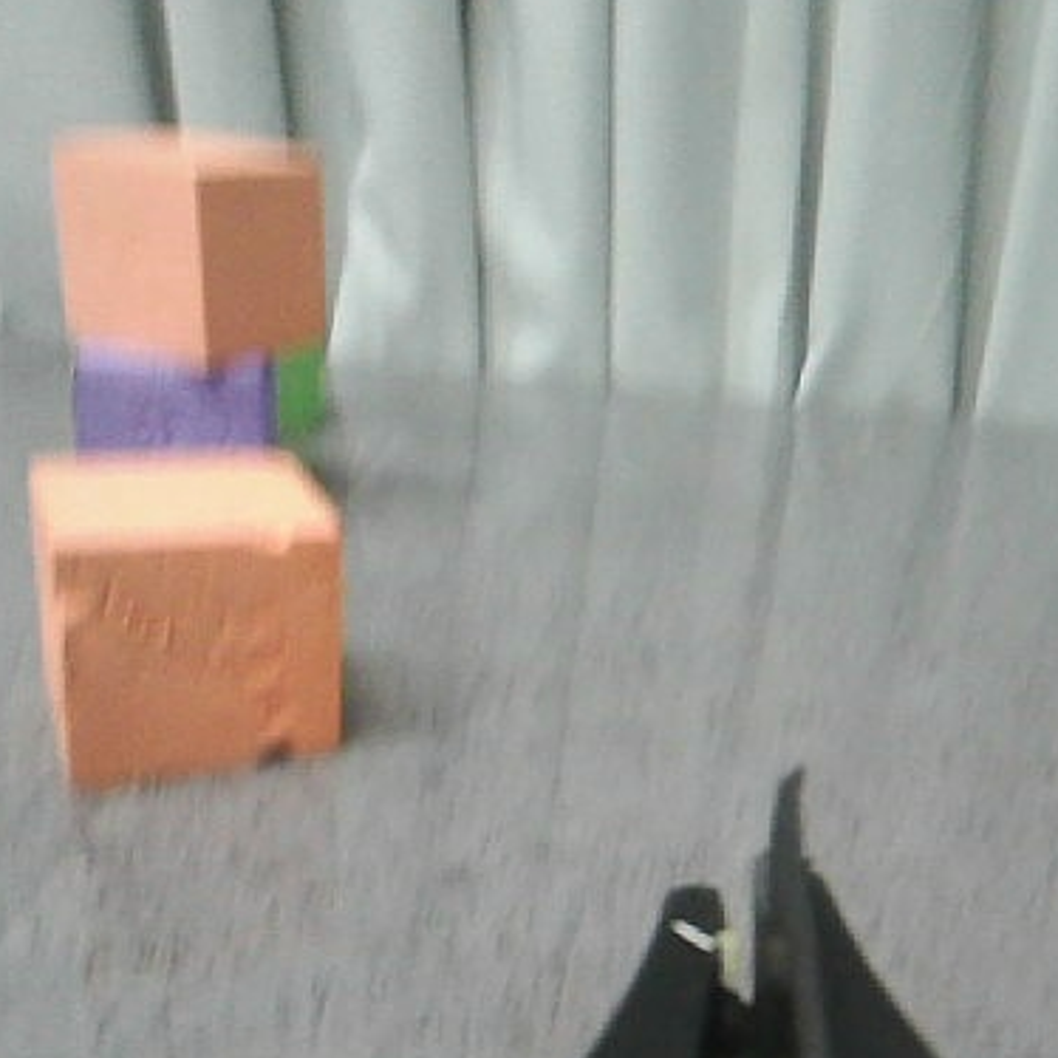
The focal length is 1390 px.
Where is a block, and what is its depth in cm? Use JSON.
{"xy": [188, 570], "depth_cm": 32.1}
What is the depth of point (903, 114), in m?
0.71
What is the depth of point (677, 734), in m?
0.38
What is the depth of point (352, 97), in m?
0.71
